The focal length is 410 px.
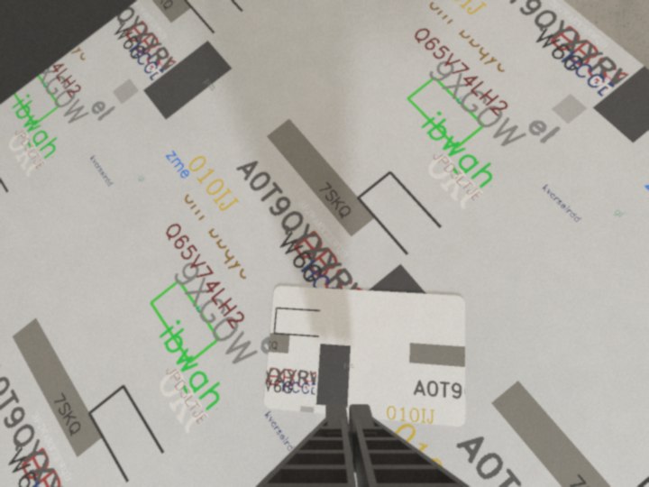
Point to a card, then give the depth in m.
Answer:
(368, 353), 0.179 m

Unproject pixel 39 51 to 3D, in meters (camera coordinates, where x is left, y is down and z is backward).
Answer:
(0.347, -0.233, -0.495)

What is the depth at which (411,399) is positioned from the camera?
17.3 centimetres

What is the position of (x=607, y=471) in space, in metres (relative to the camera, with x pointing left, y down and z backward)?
(-0.111, 0.089, -0.160)

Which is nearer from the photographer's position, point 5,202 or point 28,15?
point 5,202

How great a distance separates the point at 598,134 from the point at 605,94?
2.1 centimetres

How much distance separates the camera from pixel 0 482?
188 millimetres

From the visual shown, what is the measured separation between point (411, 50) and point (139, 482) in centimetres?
24.2

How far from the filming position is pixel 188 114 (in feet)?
0.709

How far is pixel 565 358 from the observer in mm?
170

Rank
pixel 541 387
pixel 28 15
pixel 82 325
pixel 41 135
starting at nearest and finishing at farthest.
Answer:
1. pixel 541 387
2. pixel 82 325
3. pixel 41 135
4. pixel 28 15

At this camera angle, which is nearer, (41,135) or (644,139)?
(644,139)

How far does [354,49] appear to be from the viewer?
21.2cm

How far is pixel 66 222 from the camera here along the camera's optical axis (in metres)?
0.212

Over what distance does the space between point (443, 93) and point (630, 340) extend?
137mm

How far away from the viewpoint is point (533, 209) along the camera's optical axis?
184mm

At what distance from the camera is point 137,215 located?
207mm

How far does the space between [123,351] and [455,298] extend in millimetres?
157
